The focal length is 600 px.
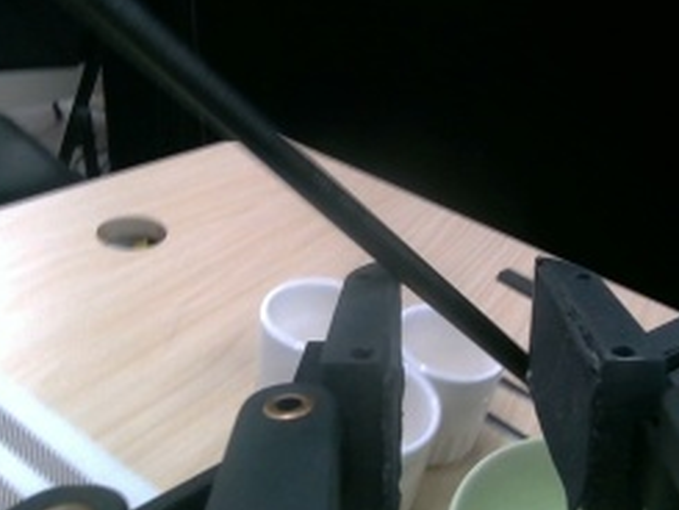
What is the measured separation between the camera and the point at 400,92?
127.8 cm

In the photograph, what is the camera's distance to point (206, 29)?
1.510 metres

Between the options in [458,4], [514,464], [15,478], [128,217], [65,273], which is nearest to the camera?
[514,464]

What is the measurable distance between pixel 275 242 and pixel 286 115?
3.465 ft

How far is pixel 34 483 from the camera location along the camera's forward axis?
0.290m

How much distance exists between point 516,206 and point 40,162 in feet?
2.811

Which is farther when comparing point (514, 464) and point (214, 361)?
point (214, 361)

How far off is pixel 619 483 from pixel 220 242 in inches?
17.13

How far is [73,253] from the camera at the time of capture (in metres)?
0.447

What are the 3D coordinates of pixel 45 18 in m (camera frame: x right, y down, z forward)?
(-0.395, -0.322, 0.875)

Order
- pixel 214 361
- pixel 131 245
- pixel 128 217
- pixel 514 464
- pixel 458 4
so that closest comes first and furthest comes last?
pixel 514 464, pixel 214 361, pixel 131 245, pixel 128 217, pixel 458 4

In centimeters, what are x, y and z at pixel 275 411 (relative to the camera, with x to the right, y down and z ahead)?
(-0.7, 1.8, 7.0)

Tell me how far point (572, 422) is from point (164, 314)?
0.356 metres

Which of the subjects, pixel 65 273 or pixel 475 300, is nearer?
pixel 65 273

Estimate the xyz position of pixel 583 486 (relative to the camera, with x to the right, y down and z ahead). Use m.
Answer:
(0.032, 0.031, 0.076)

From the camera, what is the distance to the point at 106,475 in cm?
29.8

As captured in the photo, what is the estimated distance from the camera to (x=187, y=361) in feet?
1.215

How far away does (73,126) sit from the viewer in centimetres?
103.4

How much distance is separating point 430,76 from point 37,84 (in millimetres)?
1190

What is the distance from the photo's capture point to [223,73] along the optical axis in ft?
5.185

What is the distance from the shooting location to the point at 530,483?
9.73 inches

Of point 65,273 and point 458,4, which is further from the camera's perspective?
point 458,4

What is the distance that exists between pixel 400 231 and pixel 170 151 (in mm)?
1222
